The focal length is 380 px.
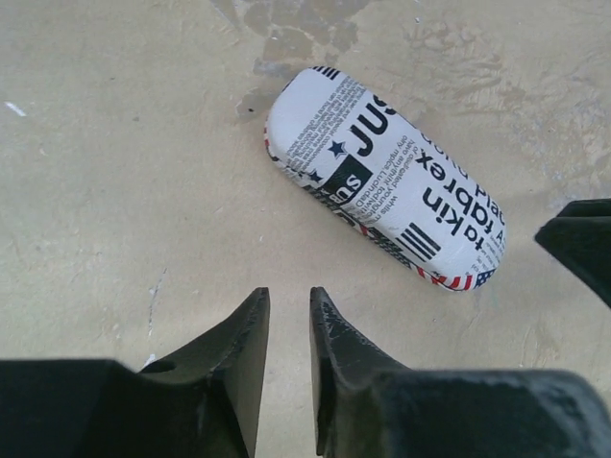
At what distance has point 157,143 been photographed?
0.648ft

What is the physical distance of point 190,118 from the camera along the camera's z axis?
20.2 centimetres

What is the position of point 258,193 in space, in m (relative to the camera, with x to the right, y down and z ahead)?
(-0.026, -0.020, 0.212)

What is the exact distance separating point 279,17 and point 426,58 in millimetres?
97

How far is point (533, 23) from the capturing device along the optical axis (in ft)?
0.858

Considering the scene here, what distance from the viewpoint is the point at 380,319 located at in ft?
0.760

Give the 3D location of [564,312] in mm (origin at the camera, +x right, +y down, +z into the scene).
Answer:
(192, 62, 270)

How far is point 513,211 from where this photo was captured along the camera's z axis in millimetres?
258

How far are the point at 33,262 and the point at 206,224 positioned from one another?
0.085 meters

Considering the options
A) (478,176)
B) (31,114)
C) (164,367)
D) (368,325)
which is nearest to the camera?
(164,367)

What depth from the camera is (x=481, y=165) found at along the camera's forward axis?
0.250 metres

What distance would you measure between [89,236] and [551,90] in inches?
12.41

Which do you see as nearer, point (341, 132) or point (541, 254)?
point (341, 132)

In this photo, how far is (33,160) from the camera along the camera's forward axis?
0.183m

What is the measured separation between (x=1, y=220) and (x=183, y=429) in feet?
0.606

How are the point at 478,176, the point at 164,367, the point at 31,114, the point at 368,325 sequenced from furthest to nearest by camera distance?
the point at 478,176 > the point at 368,325 > the point at 31,114 > the point at 164,367

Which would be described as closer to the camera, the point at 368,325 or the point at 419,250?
the point at 419,250

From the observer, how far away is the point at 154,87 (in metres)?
0.197

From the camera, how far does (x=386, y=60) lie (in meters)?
0.232

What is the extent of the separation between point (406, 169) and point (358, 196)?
3.1cm

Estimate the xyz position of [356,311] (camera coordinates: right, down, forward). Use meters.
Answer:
(0.031, 0.050, 0.227)

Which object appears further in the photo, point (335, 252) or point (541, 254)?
point (541, 254)

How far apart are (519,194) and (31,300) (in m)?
0.301
